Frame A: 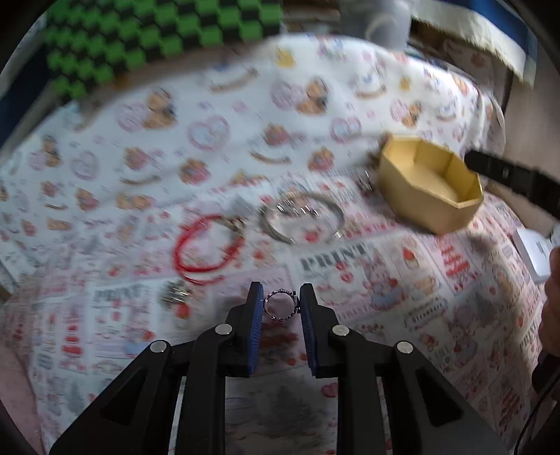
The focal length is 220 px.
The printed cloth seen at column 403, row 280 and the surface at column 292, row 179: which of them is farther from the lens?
The surface at column 292, row 179
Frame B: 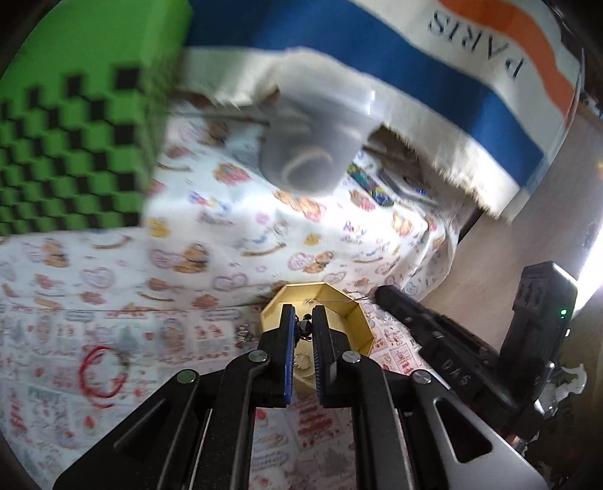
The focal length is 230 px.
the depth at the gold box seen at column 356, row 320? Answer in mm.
265 millimetres
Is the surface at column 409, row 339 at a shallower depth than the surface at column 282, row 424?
No
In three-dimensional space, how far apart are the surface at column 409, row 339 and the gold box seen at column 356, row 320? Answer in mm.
134 millimetres
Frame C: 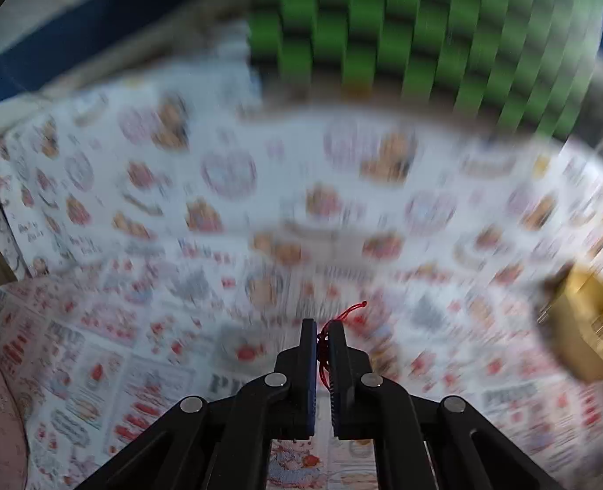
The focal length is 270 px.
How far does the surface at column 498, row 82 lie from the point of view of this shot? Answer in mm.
84 millimetres
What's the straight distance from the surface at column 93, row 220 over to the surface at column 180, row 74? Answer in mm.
158 millimetres
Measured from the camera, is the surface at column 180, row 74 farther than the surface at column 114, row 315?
No
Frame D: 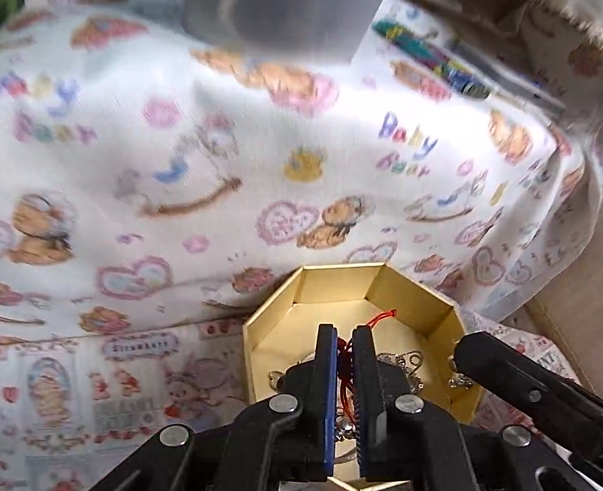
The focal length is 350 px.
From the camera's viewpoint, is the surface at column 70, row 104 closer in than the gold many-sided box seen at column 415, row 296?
Yes
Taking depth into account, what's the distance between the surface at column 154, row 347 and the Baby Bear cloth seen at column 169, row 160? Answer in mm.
111 millimetres
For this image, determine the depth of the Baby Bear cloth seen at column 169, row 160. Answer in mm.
106 millimetres
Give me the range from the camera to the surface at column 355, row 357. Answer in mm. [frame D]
101 millimetres
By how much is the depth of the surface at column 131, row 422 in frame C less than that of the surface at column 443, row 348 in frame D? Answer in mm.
83 millimetres
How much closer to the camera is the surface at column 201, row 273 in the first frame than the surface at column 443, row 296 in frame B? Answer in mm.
205 millimetres
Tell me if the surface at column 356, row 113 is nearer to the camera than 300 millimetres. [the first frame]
Yes
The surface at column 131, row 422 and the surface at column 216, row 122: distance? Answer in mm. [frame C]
183 millimetres
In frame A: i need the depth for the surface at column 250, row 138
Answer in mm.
179 millimetres
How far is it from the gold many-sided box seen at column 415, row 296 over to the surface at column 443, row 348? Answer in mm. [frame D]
37 millimetres
